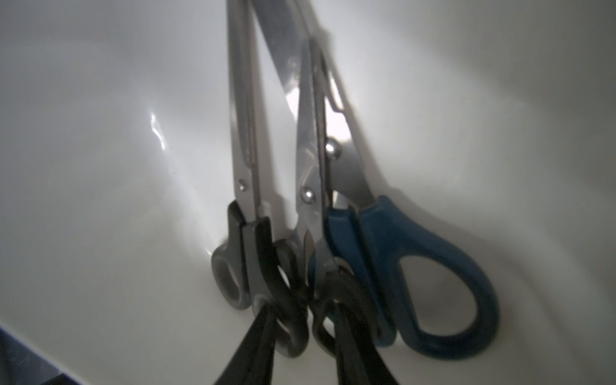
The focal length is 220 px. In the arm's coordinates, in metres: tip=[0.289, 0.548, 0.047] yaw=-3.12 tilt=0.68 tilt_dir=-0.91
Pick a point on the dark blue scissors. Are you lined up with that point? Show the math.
Dark blue scissors: pixel (366, 233)
Spot straight below the gripper: (306, 315)
Error right in the image ≈ 0.029 m
Error up in the image ≈ 0.036 m
Image right, in the arm's axes = (cos(yaw), sin(yaw)) = (cos(-3.12), sin(-3.12)) = (-1.000, -0.022)
Image up, in the arm's axes = (-sin(yaw), cos(yaw)) = (0.022, -1.000)
Move = error right · image right + error up · image up = 0.029 · (-1.000, -0.022) + 0.036 · (0.022, -1.000) = (-0.028, -0.037) m
Target = tip + move = (0.289, 0.548) + (-0.028, -0.037) = (0.261, 0.511) m
Distance to move = √((-0.028)² + (-0.037)²) = 0.046 m
Lined up (within 0.02 m)? 0.046 ≥ 0.02, so no
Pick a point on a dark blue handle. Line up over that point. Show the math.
Dark blue handle: pixel (396, 238)
Spot straight below the gripper: (306, 315)
Error right in the image ≈ 0.038 m
Error up in the image ≈ 0.035 m
Image right, in the arm's axes = (cos(yaw), sin(yaw)) = (cos(-3.12), sin(-3.12)) = (-1.000, -0.022)
Image up, in the arm's axes = (-sin(yaw), cos(yaw)) = (0.022, -1.000)
Move = error right · image right + error up · image up = 0.038 · (-1.000, -0.022) + 0.035 · (0.022, -1.000) = (-0.037, -0.036) m
Target = tip + move = (0.289, 0.548) + (-0.037, -0.036) = (0.252, 0.512) m
Distance to move = √((-0.037)² + (-0.036)²) = 0.052 m
Lined up before moving (within 0.02 m)? 0.052 ≥ 0.02, so no
